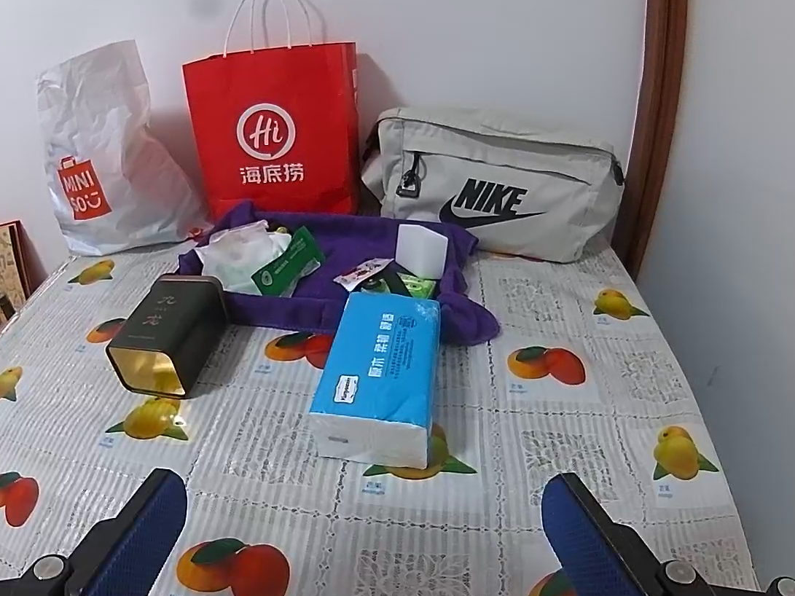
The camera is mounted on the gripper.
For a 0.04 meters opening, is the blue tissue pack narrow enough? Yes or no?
No
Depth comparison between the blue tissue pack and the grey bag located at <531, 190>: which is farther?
The grey bag
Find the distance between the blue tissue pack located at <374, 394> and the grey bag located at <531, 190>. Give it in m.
Roughly 0.387 meters
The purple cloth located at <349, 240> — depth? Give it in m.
Roughly 0.611 meters
